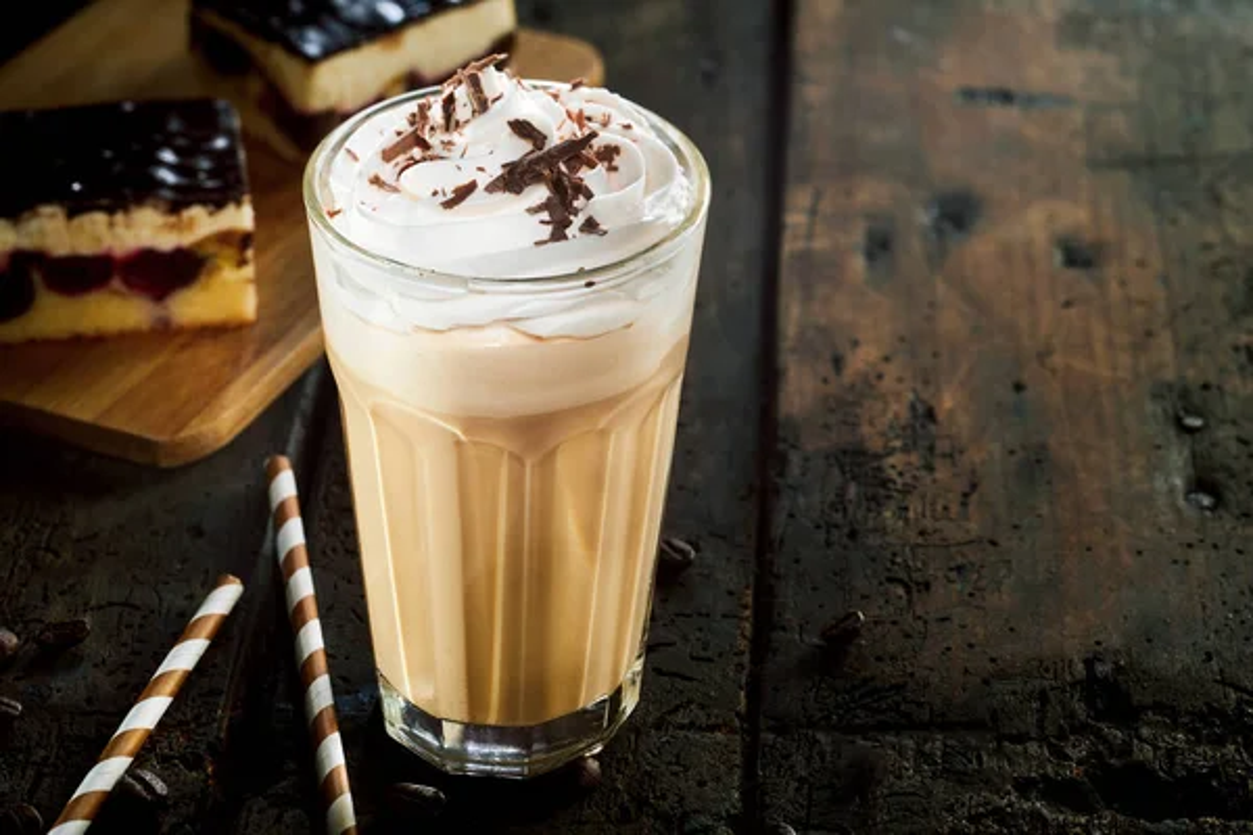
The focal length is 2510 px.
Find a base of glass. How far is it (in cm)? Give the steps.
Pixel: (508, 740)
Endpoints: (389, 735), (621, 725)
Span in the image = sqrt((621 - 389)**2 + (735 - 725)**2) = 232 px
True span ~ 5.7 cm
Depth = focal length * true span / span in the image = 2510 * 5.7 / 232 = 61.7 cm
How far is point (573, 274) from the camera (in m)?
0.522
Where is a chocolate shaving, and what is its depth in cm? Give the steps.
Pixel: (537, 165)
Endpoints: (487, 191), (596, 134)
Span in the image = sqrt((596 - 487)**2 + (191 - 134)**2) = 123 px
True span ~ 2.6 cm
Depth = focal length * true span / span in the image = 2510 * 2.6 / 123 = 53.1 cm
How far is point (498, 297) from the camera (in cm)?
52.3
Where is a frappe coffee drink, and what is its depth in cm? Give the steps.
Pixel: (506, 399)
Endpoints: (506, 74), (506, 769)
Span in the image = 769 - 74 = 695 px
True span ~ 15.5 cm
Depth = focal length * true span / span in the image = 2510 * 15.5 / 695 = 56.0 cm
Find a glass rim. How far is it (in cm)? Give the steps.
Pixel: (502, 280)
Endpoints: (305, 197), (702, 218)
Span in the image = sqrt((702 - 305)**2 + (218 - 197)**2) = 398 px
True span ~ 8.8 cm
Depth = focal length * true span / span in the image = 2510 * 8.8 / 398 = 55.5 cm
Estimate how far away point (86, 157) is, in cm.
77.4
